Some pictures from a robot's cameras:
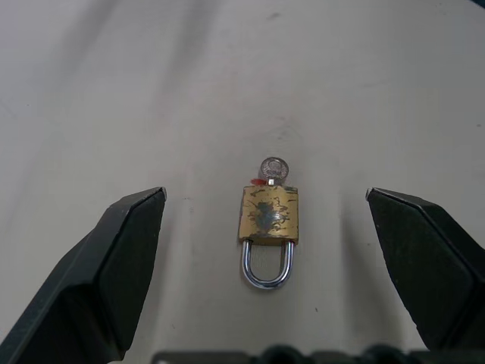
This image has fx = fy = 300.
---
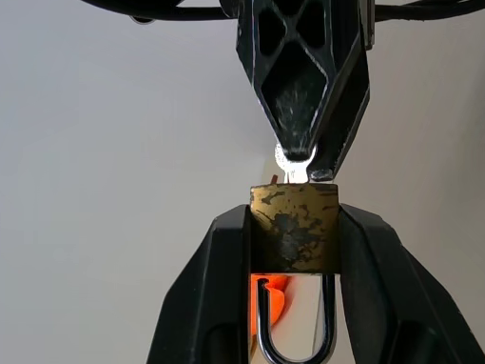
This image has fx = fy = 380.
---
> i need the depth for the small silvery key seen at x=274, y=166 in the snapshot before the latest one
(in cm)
13.3 cm
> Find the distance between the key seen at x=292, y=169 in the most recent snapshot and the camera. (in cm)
9.9 cm
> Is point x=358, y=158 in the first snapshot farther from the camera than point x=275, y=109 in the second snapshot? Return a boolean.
True
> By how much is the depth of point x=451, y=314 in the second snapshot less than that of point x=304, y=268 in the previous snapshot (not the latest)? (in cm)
5.1 cm
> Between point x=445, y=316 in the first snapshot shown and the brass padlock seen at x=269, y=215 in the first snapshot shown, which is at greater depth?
The brass padlock seen at x=269, y=215 in the first snapshot shown
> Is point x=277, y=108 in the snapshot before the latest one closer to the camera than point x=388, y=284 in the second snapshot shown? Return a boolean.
False
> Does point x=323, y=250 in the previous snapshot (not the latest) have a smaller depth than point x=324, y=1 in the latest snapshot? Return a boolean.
False
